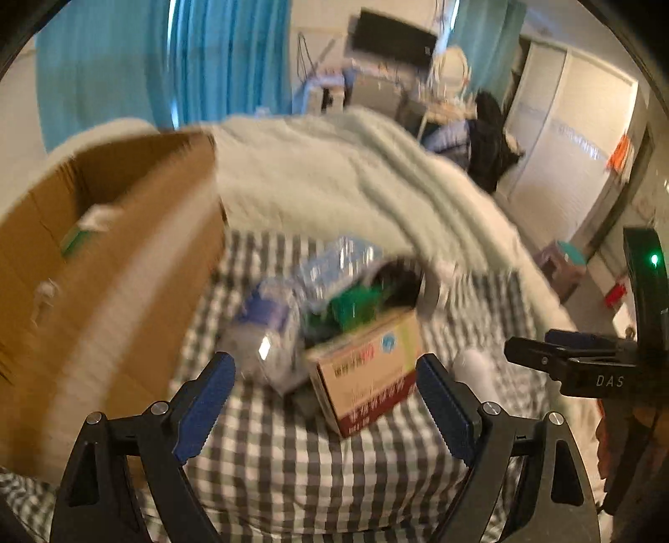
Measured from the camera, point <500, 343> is 10.8in away.
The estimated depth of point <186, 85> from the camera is 47.0in.
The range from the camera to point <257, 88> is 56.4in.
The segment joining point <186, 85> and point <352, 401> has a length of 81.2in.
